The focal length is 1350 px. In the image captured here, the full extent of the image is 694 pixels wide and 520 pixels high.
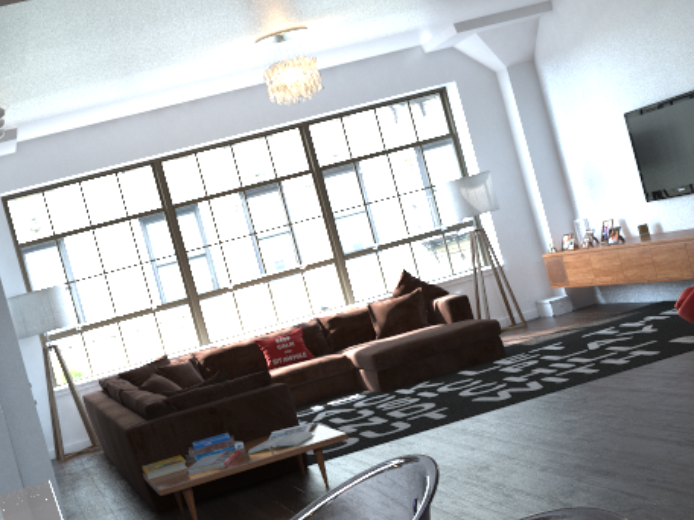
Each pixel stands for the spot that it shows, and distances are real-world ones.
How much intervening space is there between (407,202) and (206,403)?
602 cm

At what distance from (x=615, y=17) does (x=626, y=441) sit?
611 cm

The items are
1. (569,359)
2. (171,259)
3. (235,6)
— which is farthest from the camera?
(171,259)

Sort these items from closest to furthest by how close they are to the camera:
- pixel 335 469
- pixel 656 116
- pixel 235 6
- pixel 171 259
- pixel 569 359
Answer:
pixel 335 469 < pixel 235 6 < pixel 569 359 < pixel 656 116 < pixel 171 259

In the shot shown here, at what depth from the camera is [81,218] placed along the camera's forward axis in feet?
43.4

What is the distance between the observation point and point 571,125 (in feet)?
43.8

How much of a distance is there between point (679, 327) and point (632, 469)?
4419mm

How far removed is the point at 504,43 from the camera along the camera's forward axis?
1346cm

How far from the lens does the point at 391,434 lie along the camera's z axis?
885cm

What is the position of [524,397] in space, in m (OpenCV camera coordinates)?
(1.17, 0.91, 8.93)

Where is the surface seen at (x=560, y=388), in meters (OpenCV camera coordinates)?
(1.40, 0.85, 8.92)

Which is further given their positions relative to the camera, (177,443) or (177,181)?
(177,181)

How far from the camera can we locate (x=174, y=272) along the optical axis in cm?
1340

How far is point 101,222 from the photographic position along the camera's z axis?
1325 cm

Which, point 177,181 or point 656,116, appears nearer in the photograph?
point 656,116

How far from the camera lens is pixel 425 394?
1032cm

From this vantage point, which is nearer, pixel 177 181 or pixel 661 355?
pixel 661 355

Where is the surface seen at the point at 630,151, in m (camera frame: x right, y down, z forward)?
(2.55, -0.98, 12.33)

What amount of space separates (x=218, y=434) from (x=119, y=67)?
323cm

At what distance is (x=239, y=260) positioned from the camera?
1357 cm

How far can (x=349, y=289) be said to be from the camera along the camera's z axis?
13802 millimetres

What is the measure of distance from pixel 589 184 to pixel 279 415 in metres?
5.90

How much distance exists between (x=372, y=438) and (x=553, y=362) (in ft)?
6.54
